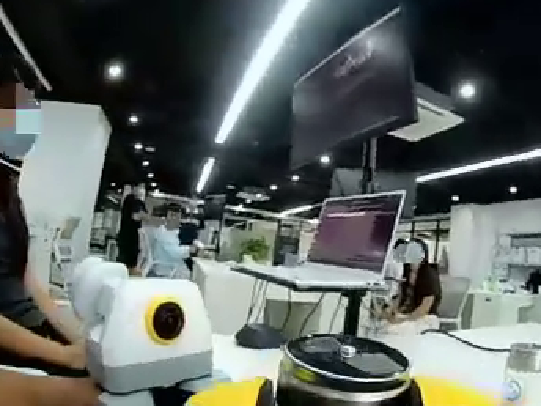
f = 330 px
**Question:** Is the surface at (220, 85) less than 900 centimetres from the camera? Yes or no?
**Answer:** yes

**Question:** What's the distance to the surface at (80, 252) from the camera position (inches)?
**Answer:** 177.9 inches

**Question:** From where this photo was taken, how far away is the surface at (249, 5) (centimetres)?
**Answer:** 255.7 centimetres

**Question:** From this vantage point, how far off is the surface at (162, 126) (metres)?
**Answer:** 5.371 metres

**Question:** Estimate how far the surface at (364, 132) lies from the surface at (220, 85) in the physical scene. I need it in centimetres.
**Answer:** 352.0 centimetres

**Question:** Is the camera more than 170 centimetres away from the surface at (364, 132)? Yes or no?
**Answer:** no

